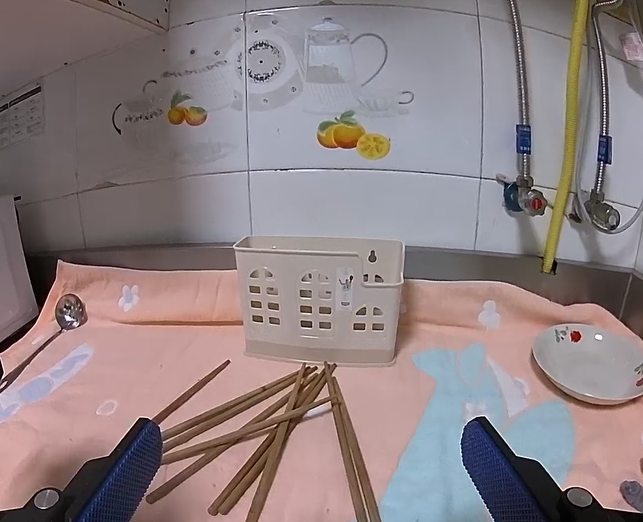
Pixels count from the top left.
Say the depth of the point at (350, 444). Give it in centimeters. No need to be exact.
I'd estimate 30 centimeters.
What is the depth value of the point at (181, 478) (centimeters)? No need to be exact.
Maybe 26 centimeters.
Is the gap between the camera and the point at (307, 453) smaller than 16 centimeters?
no
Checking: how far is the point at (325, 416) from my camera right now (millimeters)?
346 millimeters.
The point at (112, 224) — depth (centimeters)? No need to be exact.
Approximately 56 centimeters.
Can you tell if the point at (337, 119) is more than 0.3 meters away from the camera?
yes
